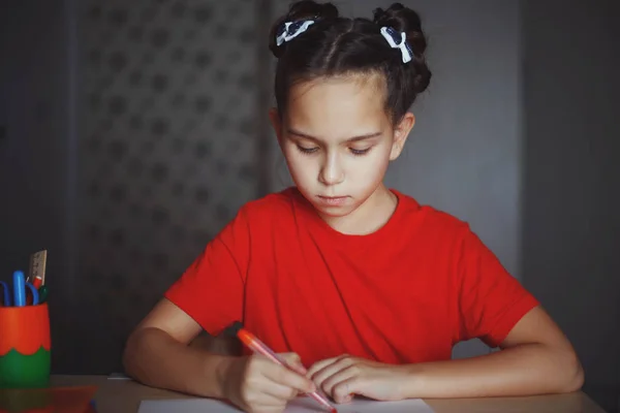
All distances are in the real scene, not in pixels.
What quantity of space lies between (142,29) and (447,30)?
3.40ft

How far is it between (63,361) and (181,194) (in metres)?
0.72

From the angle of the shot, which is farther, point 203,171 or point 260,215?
point 203,171

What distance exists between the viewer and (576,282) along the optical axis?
8.46 ft

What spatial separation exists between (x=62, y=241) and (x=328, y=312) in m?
1.66

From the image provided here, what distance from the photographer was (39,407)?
35.7 inches

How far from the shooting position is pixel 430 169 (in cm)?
266

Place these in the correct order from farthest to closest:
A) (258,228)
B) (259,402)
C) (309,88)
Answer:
(258,228) → (309,88) → (259,402)

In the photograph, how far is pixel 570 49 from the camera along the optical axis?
101 inches

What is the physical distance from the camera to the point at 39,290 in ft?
3.56

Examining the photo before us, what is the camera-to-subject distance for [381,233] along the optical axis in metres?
1.30

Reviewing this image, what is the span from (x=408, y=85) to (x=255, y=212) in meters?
0.34

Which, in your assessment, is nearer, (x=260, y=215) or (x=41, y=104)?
(x=260, y=215)

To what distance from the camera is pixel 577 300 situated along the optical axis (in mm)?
2570

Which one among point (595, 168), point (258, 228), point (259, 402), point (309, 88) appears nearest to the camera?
point (259, 402)

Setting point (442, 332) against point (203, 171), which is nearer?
point (442, 332)

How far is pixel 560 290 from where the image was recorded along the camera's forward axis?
2.59 metres

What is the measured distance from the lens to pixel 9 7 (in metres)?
2.67

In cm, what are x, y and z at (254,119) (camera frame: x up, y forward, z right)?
(30, 267, -19)

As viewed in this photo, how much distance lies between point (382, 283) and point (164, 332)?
36 cm

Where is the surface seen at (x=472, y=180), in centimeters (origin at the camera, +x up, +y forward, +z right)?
(9, 267, 55)

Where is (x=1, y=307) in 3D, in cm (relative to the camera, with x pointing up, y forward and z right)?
(-13, 103, -40)

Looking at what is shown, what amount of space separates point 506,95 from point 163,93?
1163mm
